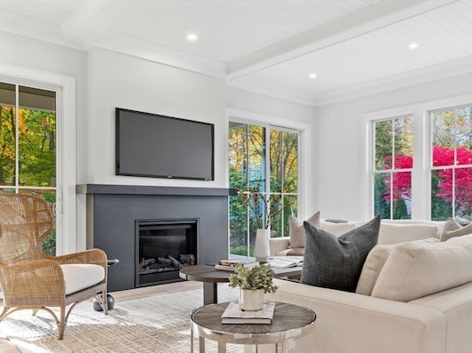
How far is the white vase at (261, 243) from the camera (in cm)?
360.4
